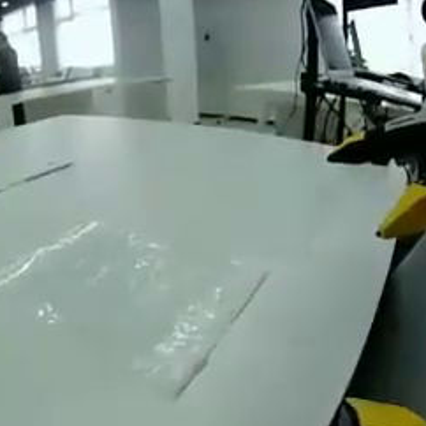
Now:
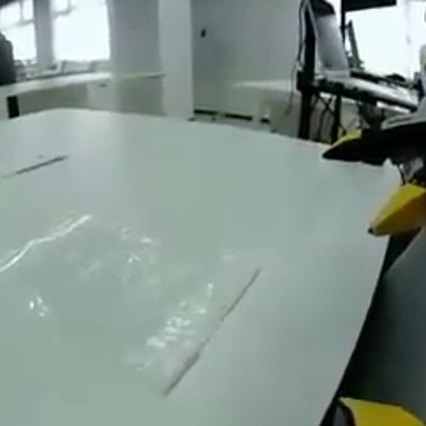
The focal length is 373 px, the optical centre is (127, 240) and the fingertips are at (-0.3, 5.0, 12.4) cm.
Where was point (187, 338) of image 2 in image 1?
[195, 344]
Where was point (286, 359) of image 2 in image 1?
[293, 363]
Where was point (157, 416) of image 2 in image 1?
[165, 421]
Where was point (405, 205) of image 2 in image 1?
[412, 206]
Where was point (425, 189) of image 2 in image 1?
out of view
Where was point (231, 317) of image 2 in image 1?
[239, 321]
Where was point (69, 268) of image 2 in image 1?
[77, 275]
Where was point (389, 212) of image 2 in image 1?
[397, 214]
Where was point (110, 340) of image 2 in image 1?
[117, 346]
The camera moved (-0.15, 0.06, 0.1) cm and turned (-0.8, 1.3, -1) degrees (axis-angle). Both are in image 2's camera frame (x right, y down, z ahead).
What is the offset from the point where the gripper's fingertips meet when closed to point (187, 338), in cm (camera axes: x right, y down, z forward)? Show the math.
Same point in image 1: (195, 344)
Lens distortion: small
With the camera's turn undone = (195, 344) rotated by (0.8, -1.3, 1) degrees = (184, 339)
Disparity in x = 184 - 187 = -3 px, too small to triangulate
Depth ≈ 26.5 cm
Right of the camera ≈ 4.4 cm
Down from the camera ≈ 7.3 cm
From the fingertips = (right, down, depth) - fingertips = (4.4, 7.3, 26.5) - (-0.3, 5.0, 12.4) = (4.7, 2.3, 14.1) cm
Would closing now pinch that exact spot? no
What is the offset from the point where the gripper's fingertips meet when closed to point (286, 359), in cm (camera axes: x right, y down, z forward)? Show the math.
Same point in image 1: (293, 363)
Lens distortion: too large to triangulate
Depth ≈ 23.6 cm
Right of the camera ≈ 11.2 cm
Down from the camera ≈ 8.4 cm
From the fingertips = (right, down, depth) - fingertips = (11.2, 8.4, 23.6) - (-0.3, 5.0, 12.4) = (11.5, 3.4, 11.2) cm
Would closing now pinch that exact spot? no
